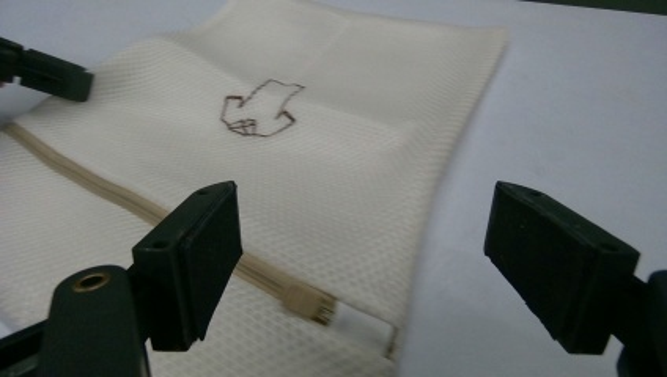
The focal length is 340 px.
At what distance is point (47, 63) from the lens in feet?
0.795

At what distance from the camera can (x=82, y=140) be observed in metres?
0.251

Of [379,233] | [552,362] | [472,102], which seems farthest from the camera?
[472,102]

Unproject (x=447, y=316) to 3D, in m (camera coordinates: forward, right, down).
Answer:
(0.159, 0.054, 0.060)

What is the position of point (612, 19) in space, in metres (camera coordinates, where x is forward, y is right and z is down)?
(0.343, 0.282, -0.170)

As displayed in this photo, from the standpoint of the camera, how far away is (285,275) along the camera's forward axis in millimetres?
171

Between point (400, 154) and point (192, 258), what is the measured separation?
176 mm

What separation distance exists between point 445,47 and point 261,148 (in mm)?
201

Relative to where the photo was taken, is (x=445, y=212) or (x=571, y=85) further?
(x=571, y=85)

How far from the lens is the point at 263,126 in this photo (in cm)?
25.0

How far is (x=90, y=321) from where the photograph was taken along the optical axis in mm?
54

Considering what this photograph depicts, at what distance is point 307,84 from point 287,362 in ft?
0.694

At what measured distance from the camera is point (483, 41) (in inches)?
12.56

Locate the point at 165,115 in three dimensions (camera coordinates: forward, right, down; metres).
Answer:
(0.264, -0.129, -0.056)

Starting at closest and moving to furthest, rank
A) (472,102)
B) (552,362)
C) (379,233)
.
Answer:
(552,362) < (379,233) < (472,102)

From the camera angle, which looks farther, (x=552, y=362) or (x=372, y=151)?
(x=372, y=151)

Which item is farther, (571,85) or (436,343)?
(571,85)

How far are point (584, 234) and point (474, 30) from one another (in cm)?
32.0

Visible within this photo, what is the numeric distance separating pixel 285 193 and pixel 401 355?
0.109 m

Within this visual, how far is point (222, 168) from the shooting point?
0.224 m

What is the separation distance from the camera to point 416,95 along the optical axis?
270 mm

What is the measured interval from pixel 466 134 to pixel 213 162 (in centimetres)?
17.5

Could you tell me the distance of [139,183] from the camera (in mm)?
217
